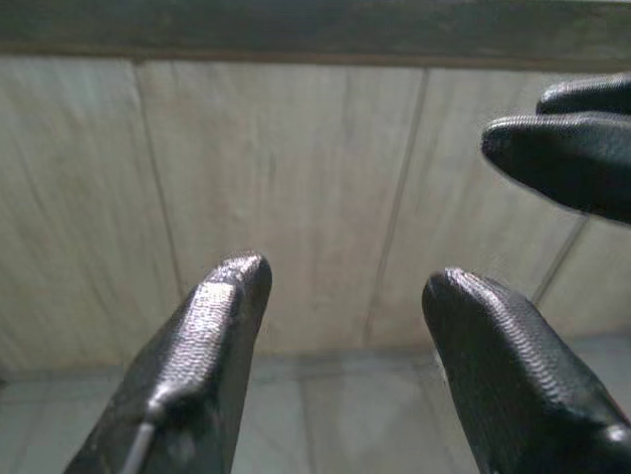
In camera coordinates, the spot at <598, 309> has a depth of 39.0 in.
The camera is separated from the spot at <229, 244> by 27.4 in.
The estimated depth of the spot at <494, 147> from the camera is 5.5 in.
